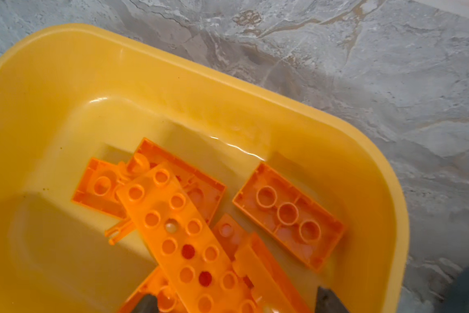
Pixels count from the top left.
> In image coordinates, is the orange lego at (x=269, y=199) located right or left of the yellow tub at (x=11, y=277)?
right
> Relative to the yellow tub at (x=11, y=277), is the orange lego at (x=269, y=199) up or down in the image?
up
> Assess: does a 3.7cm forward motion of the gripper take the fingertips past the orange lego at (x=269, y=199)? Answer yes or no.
no
